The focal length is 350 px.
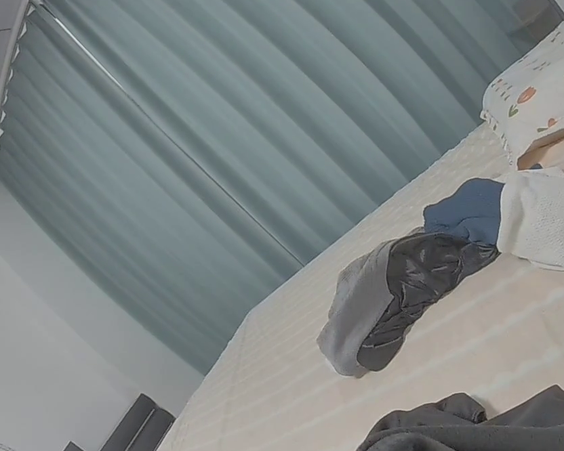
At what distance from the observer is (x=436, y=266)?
49.6 centimetres

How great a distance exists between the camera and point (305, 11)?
1477 millimetres

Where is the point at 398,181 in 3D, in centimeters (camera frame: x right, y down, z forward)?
(54.8, -21.9, 162.1)

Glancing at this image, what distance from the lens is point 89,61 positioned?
6.541 ft

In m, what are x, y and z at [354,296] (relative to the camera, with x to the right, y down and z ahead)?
(0.108, 0.106, 0.514)

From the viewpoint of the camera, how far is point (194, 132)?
76.15 inches

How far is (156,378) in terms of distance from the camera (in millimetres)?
2716

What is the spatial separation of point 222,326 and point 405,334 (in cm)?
221.4

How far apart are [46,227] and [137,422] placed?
180.5 cm

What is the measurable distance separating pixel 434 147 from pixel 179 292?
196.7cm

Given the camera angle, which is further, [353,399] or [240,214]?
[240,214]

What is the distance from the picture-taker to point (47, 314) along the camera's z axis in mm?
2565

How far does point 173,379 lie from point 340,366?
8.975 feet

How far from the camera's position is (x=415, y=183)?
47.84 inches

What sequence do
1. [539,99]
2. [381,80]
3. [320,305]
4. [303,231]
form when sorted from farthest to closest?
1. [303,231]
2. [381,80]
3. [320,305]
4. [539,99]

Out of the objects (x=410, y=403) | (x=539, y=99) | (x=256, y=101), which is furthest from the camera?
(x=256, y=101)

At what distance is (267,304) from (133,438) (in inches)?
68.13

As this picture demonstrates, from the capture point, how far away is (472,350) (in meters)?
0.35

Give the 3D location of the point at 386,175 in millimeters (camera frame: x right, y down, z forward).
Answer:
(487, -249, 1633)

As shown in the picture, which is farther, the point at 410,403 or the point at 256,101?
the point at 256,101

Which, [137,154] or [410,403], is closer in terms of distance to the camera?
[410,403]

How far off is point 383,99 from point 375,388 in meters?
1.36

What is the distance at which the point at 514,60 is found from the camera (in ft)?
4.01
